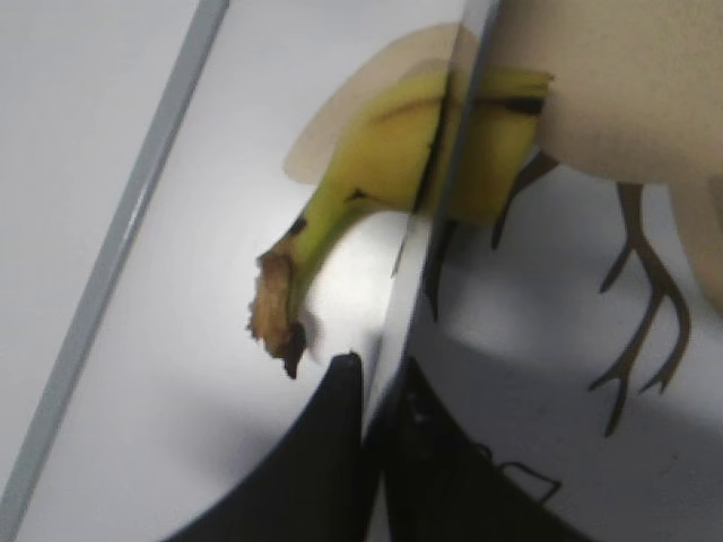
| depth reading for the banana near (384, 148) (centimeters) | 12.8 |
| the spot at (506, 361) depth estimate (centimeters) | 13.7 |
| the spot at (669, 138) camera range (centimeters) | 13.1 |
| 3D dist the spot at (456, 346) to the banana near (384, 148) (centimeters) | 5.2 |
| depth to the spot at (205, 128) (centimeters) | 14.9 |
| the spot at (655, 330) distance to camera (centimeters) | 13.2 |
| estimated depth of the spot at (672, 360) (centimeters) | 13.1 |
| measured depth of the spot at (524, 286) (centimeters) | 13.6 |
